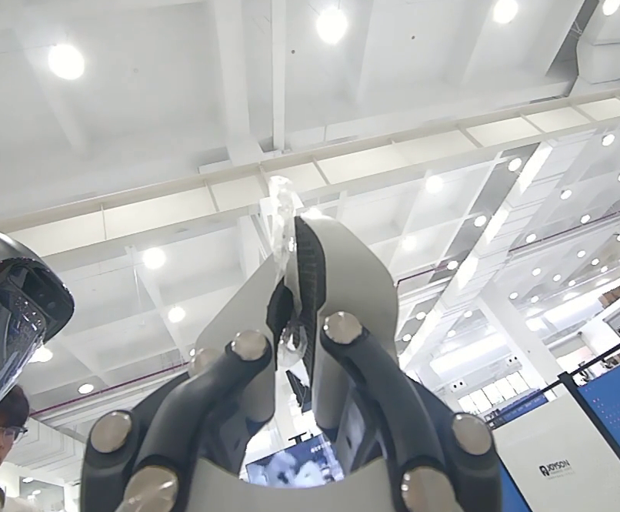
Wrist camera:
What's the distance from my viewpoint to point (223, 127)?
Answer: 445.6 centimetres
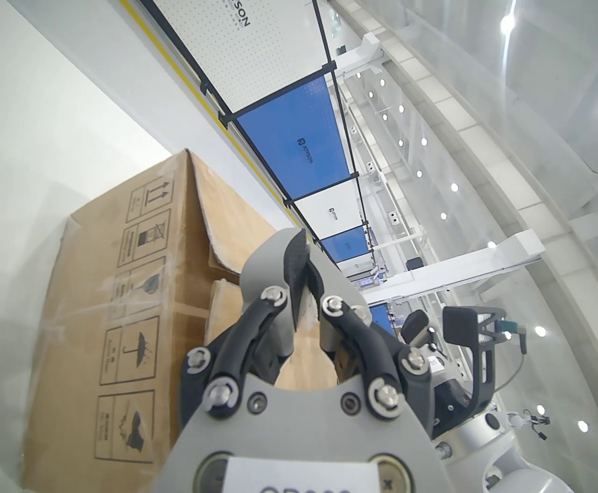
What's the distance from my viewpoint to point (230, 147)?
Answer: 212.7 centimetres
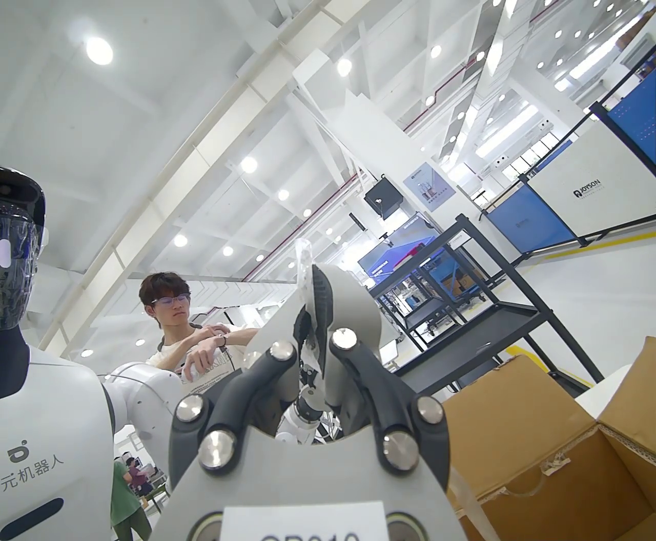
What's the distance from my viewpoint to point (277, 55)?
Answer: 302.7 centimetres
